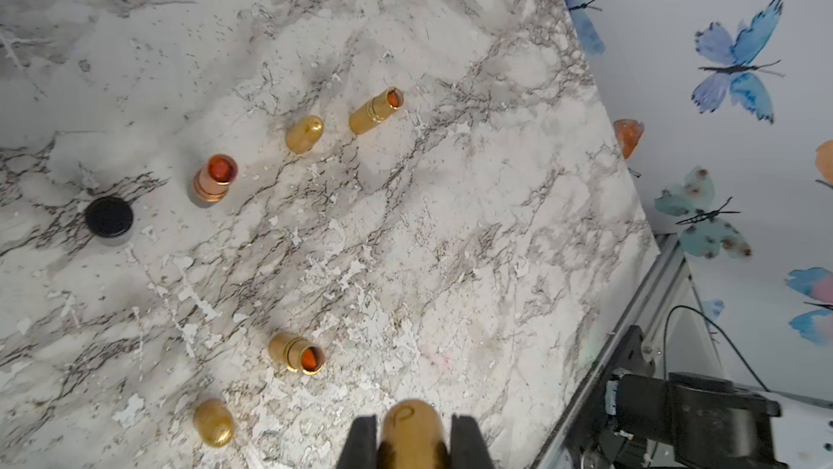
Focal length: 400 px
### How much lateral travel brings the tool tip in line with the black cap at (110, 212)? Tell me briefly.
Should be 14.4 centimeters to the left.

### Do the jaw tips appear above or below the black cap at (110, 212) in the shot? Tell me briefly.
The jaw tips appear below the black cap at (110, 212) in the shot.

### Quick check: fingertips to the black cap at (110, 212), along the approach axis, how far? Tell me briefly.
Around 11.0 centimeters to go.

